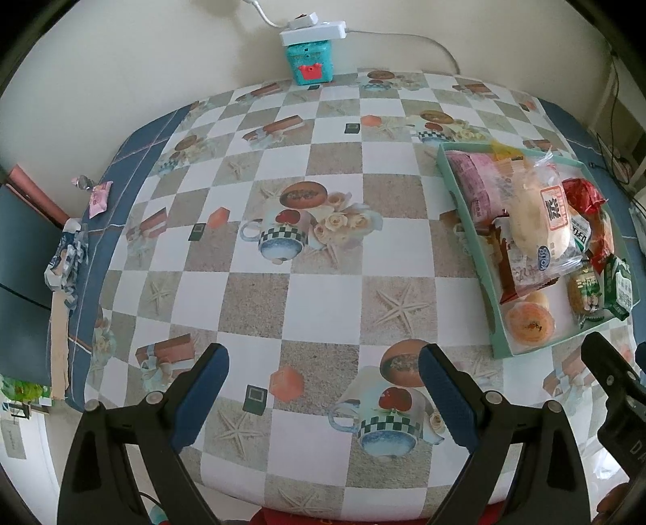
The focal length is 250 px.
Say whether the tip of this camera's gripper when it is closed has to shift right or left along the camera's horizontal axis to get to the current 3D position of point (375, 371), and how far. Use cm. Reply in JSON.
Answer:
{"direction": "right", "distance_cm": 4.4}

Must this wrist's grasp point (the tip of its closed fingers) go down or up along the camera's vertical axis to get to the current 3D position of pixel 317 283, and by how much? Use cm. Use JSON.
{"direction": "up", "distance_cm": 2.9}

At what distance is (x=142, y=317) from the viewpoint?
0.242 m

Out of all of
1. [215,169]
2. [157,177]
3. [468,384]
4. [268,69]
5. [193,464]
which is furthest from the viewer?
[268,69]

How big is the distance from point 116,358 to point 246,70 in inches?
23.33

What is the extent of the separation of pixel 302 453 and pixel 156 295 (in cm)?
23.6

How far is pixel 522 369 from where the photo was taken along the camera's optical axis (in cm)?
15.8

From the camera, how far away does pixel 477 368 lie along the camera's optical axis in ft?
0.559

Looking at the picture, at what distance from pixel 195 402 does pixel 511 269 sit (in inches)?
8.62

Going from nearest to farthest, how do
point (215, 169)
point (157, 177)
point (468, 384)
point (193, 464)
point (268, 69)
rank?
point (468, 384) < point (193, 464) < point (215, 169) < point (157, 177) < point (268, 69)

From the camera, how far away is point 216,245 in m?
0.259

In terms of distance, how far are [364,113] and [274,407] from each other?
38.6cm

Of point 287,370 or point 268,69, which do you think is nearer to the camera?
point 287,370

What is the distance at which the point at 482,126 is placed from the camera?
269 mm

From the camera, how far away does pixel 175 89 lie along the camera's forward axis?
40.0cm

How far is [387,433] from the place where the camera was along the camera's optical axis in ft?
0.538

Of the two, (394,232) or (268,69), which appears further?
(268,69)

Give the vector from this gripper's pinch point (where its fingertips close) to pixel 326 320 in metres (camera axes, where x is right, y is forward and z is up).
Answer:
(0.004, 0.079, -0.002)

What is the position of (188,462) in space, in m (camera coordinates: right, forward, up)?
(-0.134, 0.169, -0.186)

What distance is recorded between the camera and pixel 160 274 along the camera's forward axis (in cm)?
26.0

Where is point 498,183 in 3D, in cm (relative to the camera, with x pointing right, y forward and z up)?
(17.1, 18.3, 9.1)

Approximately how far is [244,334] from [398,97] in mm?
410

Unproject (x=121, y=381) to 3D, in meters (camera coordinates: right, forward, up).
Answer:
(-0.252, 0.215, -0.131)

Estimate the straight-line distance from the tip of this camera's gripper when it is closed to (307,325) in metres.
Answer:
0.081

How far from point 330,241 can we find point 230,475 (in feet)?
0.813

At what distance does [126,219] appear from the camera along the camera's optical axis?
319 mm
